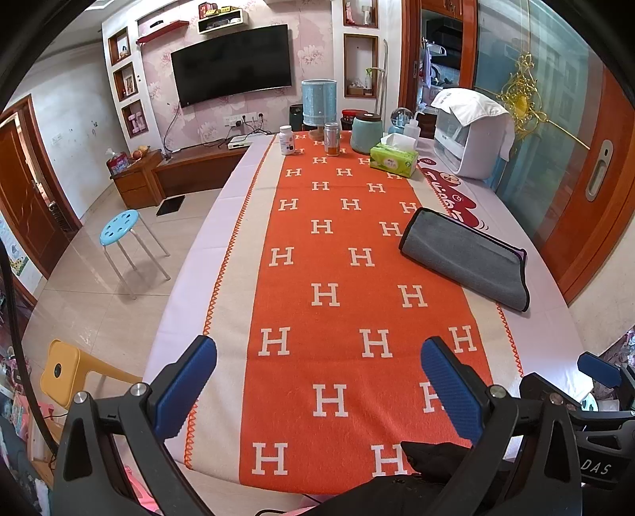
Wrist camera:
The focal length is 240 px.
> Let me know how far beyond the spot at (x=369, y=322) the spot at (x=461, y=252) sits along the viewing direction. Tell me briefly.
That's about 7.9 cm.
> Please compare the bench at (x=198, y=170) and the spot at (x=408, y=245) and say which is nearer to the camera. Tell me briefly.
I'd say the spot at (x=408, y=245).
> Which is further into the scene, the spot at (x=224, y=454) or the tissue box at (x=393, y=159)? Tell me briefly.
The tissue box at (x=393, y=159) is the more distant one.
